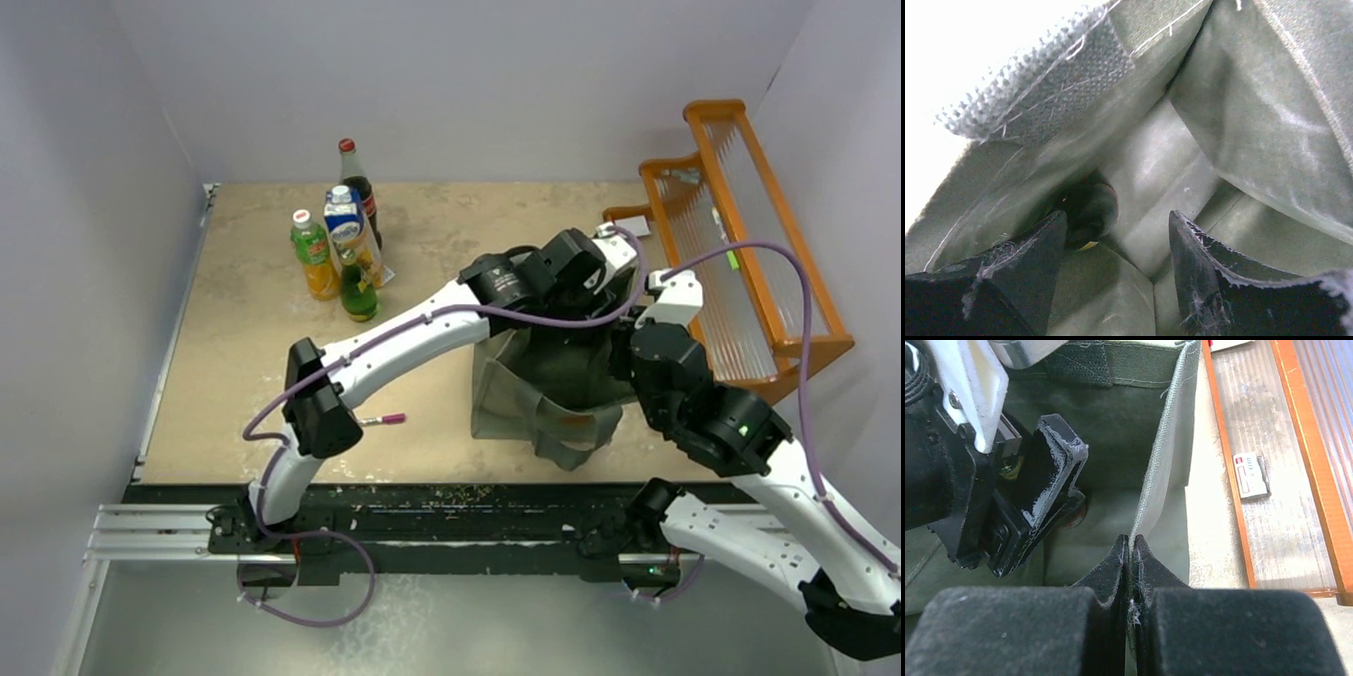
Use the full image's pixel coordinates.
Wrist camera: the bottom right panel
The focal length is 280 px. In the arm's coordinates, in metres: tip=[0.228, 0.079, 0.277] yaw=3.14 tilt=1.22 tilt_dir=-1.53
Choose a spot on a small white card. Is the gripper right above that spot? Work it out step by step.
Small white card: pixel (1250, 473)
Going straight down, the gripper lands at: (1154, 579)
Gap right in the picture ≈ 0.147 m
Gap up in the picture ≈ 0.149 m
Picture right, in the arm's axes = (cos(yaw), sin(yaw)) = (cos(3.14), sin(3.14)) = (-1.000, 0.002)
Picture up, in the arm's axes = (-sin(yaw), cos(yaw)) = (-0.002, -1.000)
Move = gap right × picture right + gap up × picture up = 0.147 × (-1.000, 0.002) + 0.149 × (-0.002, -1.000) = (-0.147, -0.149) m
Target = tip + move = (0.228, 0.079) + (-0.147, -0.149) = (0.081, -0.070) m
Length of the move = √((-0.147)² + (-0.149)²) = 0.209 m
Lined up (within 0.02 m)? 0.209 ≥ 0.02, so no
